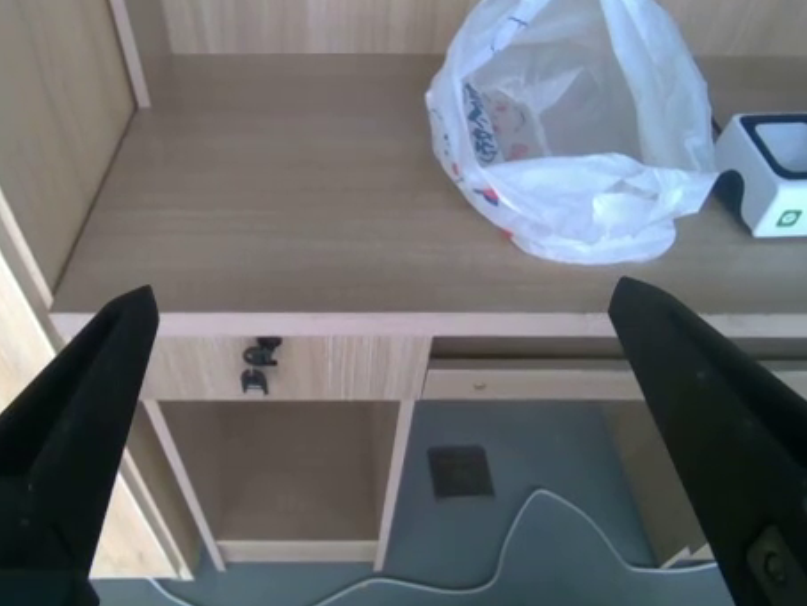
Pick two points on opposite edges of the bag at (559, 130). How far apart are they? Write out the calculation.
Actual size ≈ 23.4 cm
Edges: (432, 130), (710, 130)
Size in the image = 710 − 432 = 278 px
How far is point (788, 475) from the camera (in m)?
0.078
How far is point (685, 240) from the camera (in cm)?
53.6
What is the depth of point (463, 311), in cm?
47.4
